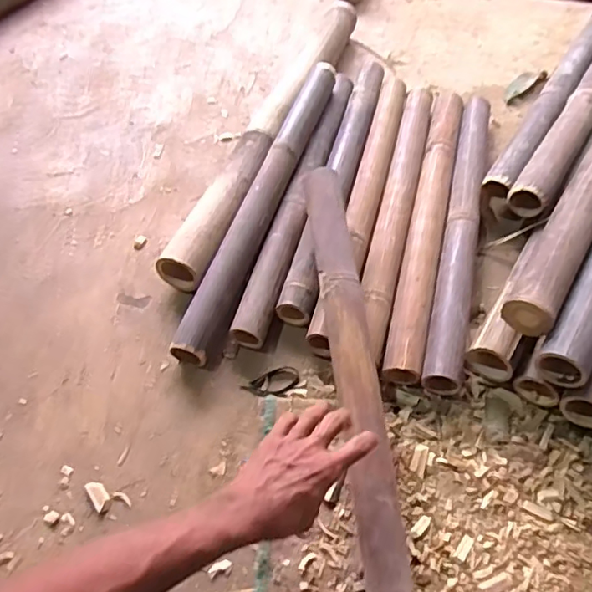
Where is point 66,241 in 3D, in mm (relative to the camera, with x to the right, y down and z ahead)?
(-393, -94, 948)

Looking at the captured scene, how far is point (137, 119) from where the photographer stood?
114.2 cm

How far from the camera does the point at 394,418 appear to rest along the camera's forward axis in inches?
29.76

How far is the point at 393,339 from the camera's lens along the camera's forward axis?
788 mm

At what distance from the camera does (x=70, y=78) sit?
121.4 centimetres

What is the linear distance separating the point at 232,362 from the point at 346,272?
0.213 meters

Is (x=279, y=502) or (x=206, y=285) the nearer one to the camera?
(x=279, y=502)

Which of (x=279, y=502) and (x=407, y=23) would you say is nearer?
(x=279, y=502)

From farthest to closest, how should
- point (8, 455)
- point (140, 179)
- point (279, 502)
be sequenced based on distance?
point (140, 179), point (8, 455), point (279, 502)

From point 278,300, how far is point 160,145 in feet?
1.531

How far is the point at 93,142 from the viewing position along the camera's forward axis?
1101 millimetres

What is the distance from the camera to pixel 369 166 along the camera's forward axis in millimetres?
998

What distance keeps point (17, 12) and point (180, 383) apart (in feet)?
3.753

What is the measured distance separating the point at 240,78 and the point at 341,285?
69.1cm

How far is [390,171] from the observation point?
3.258 feet

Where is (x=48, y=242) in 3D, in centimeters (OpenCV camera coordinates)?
(-42.2, -9.1, 94.5)

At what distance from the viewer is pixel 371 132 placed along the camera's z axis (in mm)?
1057

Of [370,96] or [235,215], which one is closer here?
[235,215]

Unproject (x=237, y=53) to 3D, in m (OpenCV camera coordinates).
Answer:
(-0.137, -0.561, 1.281)

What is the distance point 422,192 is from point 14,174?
0.753 m

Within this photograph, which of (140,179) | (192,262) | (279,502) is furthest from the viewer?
(140,179)

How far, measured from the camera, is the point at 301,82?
1.088 metres

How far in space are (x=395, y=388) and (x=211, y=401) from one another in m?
0.263
